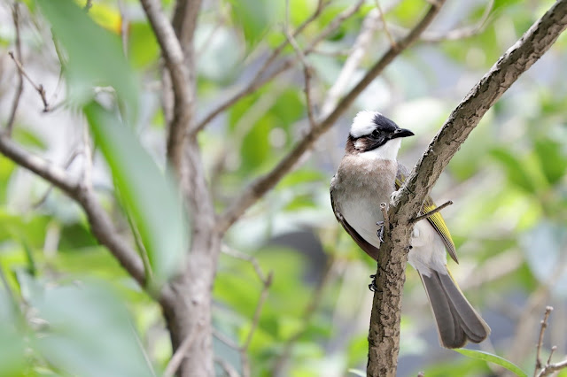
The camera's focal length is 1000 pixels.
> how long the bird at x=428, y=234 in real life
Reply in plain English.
The maximum extent of the bird at x=428, y=234 is roughly 0.200 meters.
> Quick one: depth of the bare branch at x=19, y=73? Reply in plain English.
Looking through the camera, the bare branch at x=19, y=73 is about 0.710 meters away.
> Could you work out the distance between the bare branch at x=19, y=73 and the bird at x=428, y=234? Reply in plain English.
The distance of the bare branch at x=19, y=73 from the bird at x=428, y=234 is about 0.340 meters.
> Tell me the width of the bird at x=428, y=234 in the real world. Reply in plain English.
To fit around the bird at x=428, y=234, the fingers should spread 0.069 meters.
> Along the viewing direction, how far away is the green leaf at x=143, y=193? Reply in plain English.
Along the camera's viewing axis, the green leaf at x=143, y=193 is 0.435 meters out.
